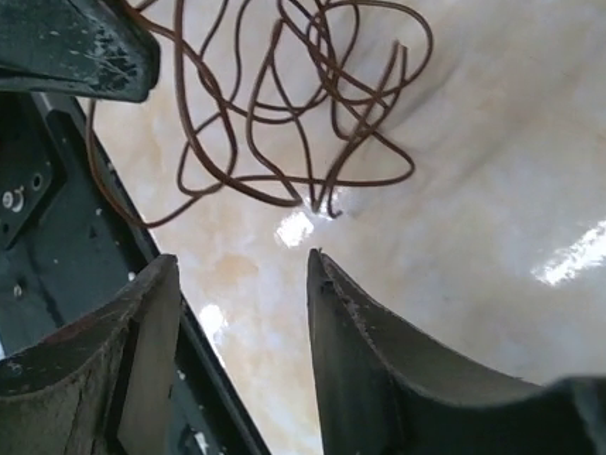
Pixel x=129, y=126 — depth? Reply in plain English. Pixel x=129, y=126 sits 11.0 inches from the camera.
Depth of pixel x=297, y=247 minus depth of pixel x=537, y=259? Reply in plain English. Behind pixel x=537, y=259, at a greater camera distance, sits pixel x=297, y=247, by 1.9 inches.
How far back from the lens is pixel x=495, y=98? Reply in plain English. Pixel x=495, y=98 sits 7.1 inches from the camera.
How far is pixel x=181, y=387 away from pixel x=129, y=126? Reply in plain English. Pixel x=181, y=387 and pixel x=129, y=126 sit about 5.2 inches from each other.
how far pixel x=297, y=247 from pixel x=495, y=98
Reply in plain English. The actual distance between pixel x=297, y=247 and pixel x=495, y=98 is close to 3.5 inches.
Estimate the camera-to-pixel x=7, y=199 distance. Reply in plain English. The estimated depth of pixel x=7, y=199 from the camera is 12.4 inches.
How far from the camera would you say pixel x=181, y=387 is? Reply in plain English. Relative to the camera, pixel x=181, y=387 sits at a depth of 9.7 inches.
